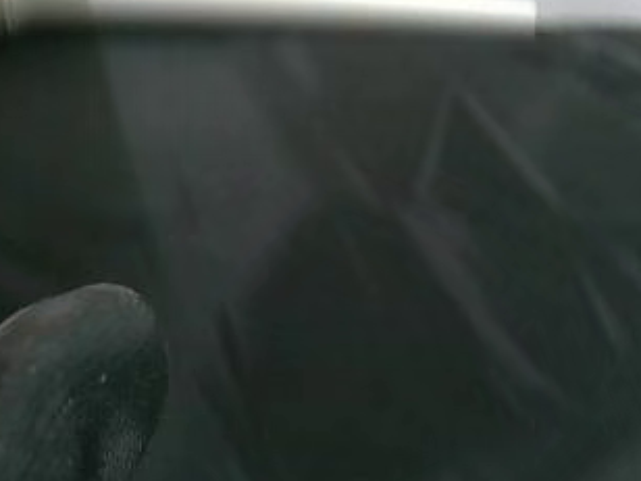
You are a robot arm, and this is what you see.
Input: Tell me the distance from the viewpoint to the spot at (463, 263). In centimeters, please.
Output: About 28.2 centimeters.
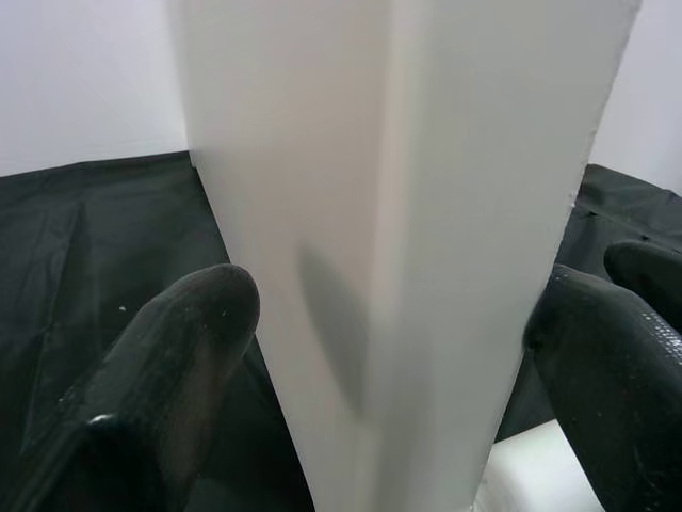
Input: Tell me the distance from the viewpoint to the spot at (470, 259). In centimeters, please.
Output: About 7.5 centimeters.
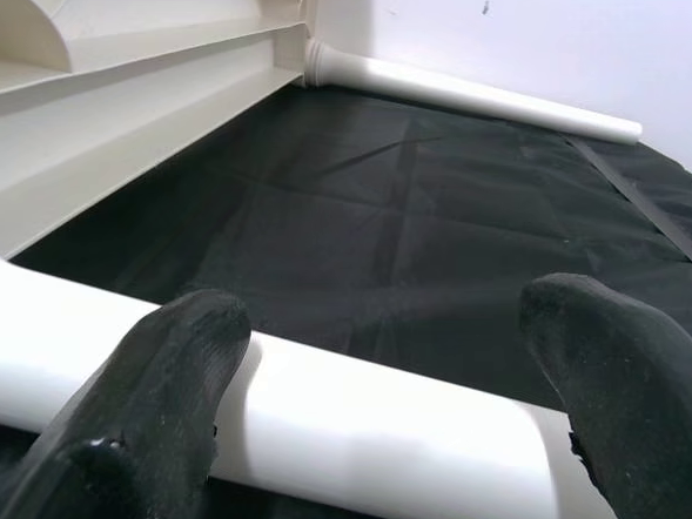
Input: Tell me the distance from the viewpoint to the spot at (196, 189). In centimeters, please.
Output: About 25.8 centimeters.
